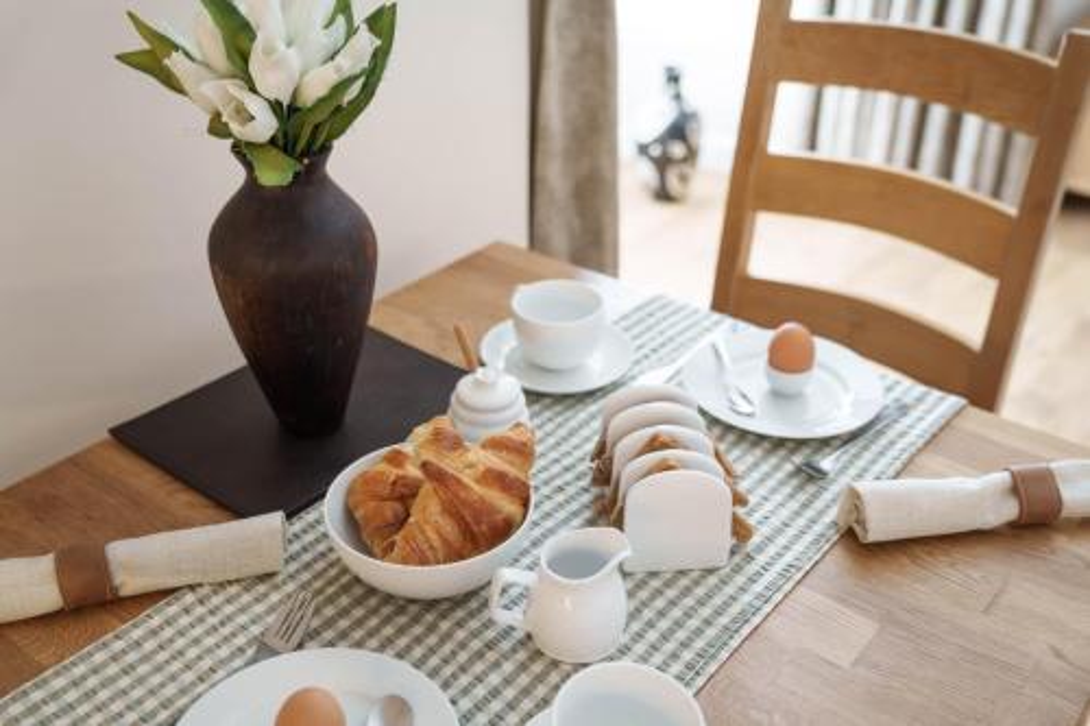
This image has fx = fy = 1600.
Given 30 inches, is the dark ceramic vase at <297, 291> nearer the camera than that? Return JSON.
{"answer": false}

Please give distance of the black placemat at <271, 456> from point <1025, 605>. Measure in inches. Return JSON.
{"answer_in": 23.6}

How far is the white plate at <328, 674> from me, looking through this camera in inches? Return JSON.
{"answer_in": 42.5}

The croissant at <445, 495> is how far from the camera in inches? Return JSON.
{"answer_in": 44.6}

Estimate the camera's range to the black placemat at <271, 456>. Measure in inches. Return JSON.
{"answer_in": 51.5}

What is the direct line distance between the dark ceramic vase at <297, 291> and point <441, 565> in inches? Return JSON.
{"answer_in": 10.0}

